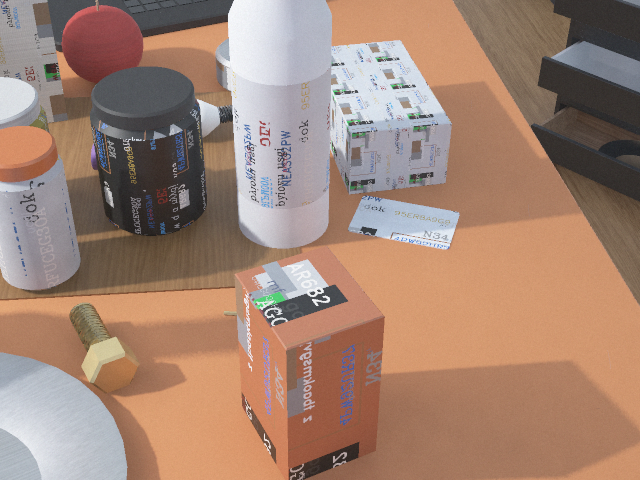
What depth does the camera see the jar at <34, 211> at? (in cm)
Approx. 70.1 centimetres.
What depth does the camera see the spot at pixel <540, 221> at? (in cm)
Approx. 82.9 centimetres.
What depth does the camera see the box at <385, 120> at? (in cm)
Approx. 83.6 centimetres.
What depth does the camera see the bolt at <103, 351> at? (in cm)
Approx. 65.7 centimetres.
